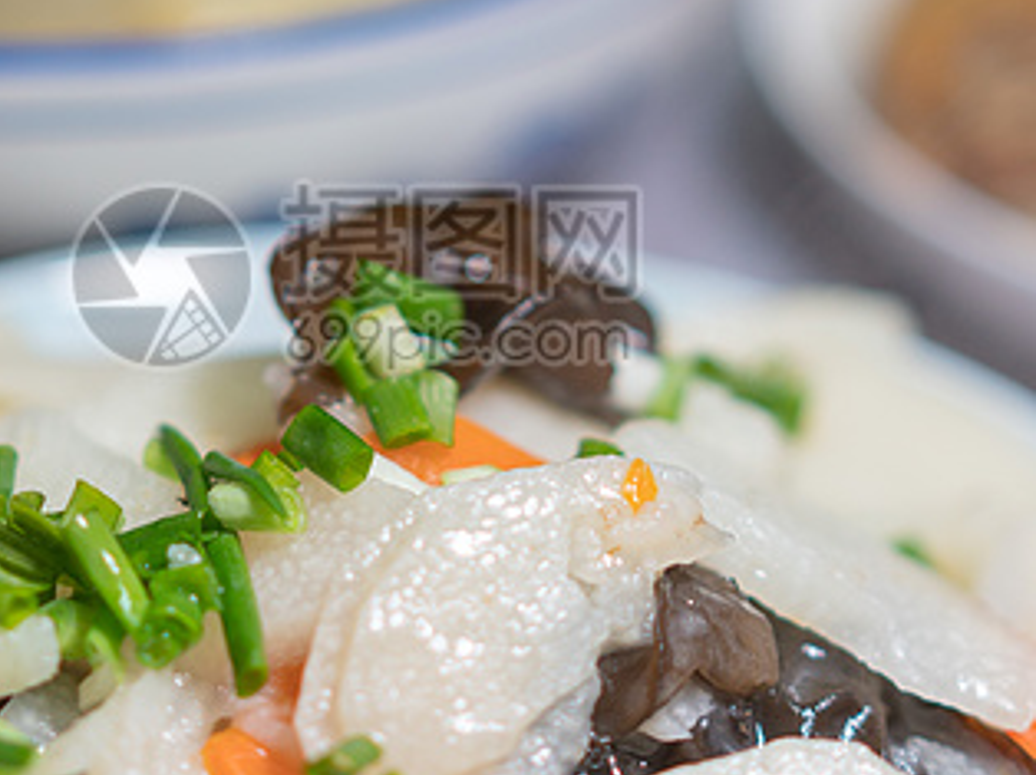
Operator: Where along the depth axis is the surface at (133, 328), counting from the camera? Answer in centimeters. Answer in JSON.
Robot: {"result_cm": 40}
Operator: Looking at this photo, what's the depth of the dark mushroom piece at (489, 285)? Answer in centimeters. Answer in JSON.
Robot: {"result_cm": 35}
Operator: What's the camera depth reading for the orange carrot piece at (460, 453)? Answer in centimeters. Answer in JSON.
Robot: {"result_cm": 33}
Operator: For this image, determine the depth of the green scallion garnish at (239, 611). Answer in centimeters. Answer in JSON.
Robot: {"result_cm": 30}
